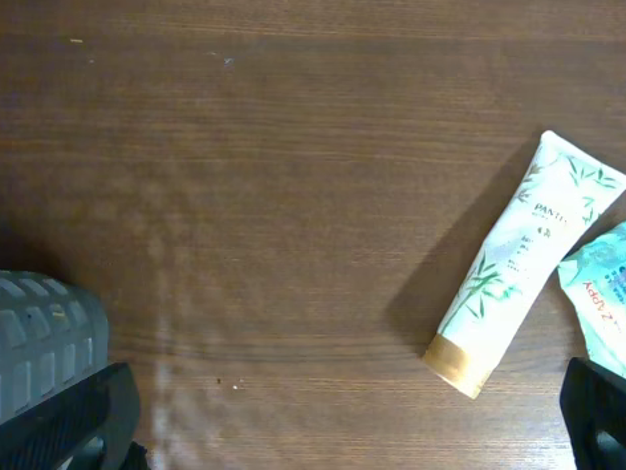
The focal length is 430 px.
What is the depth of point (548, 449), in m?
0.35
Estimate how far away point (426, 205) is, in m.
0.36
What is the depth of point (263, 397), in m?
0.35
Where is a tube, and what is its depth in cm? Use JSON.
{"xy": [570, 186], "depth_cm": 33.1}
